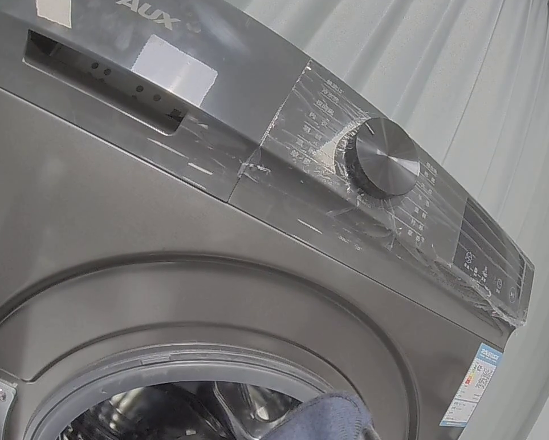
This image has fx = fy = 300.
1. depth from camera for the spot at [418, 317]
Use cm.
23.2
2. depth from camera for the spot at [184, 157]
Use cm.
18.0
3. depth from camera for the spot at [207, 419]
Use cm.
47.5
4. depth from camera for the spot at [149, 307]
Use cm.
18.7
5. depth from camera for the spot at [503, 277]
Use cm.
26.1
6. depth from camera for the spot at [528, 87]
Use cm.
102.6
7. The spot at [158, 286] — depth in cm?
18.8
